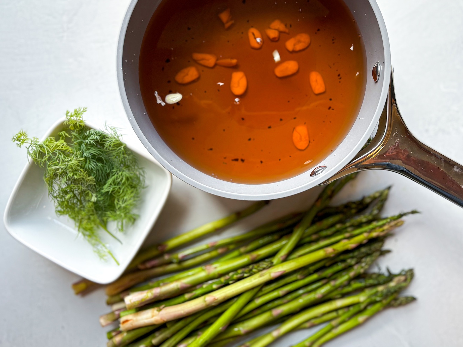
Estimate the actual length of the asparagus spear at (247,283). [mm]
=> 218 millimetres.
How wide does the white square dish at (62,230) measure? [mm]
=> 109 millimetres.
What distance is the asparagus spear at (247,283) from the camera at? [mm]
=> 368 millimetres.
